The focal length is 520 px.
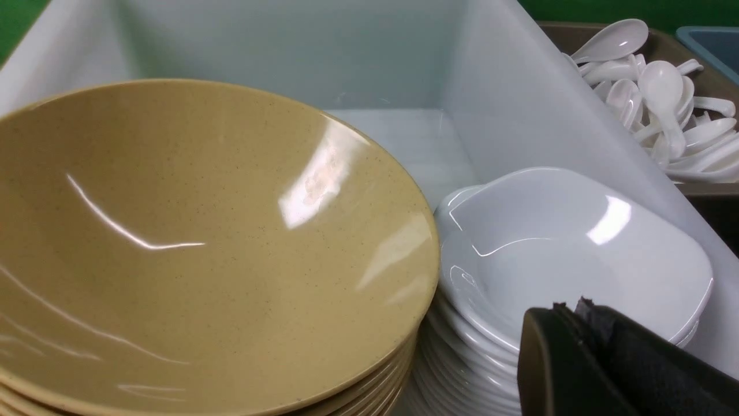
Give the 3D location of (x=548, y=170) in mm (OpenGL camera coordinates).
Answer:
(108, 27, -320)

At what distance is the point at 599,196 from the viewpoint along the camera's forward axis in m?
0.306

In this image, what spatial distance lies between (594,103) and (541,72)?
2.54 inches

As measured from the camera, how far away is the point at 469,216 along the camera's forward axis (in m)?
0.302

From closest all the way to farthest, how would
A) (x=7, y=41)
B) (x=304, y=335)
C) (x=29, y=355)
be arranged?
1. (x=29, y=355)
2. (x=304, y=335)
3. (x=7, y=41)

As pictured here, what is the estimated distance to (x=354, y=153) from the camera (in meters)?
0.326

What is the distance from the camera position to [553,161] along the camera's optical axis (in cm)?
39.9

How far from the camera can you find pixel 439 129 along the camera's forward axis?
0.605 meters

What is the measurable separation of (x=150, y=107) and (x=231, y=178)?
6.3 centimetres

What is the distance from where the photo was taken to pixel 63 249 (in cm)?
27.0

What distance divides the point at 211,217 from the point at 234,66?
30.4cm

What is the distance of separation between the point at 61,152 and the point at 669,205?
0.334 metres

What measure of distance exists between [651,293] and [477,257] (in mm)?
88

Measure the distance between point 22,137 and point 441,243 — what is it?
219 mm

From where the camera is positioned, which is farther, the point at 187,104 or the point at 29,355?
the point at 187,104

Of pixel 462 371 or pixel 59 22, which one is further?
pixel 59 22

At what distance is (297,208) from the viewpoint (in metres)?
0.333

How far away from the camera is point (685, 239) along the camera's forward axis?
270mm

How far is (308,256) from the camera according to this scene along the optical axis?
1.043 ft

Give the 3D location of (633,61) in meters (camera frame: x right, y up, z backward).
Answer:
(0.308, 0.180, -0.618)

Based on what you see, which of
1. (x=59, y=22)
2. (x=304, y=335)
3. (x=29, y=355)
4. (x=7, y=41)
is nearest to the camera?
(x=29, y=355)

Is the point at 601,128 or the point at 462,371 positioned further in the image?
the point at 601,128

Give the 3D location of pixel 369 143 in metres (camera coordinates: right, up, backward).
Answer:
(-0.001, 0.044, -0.323)
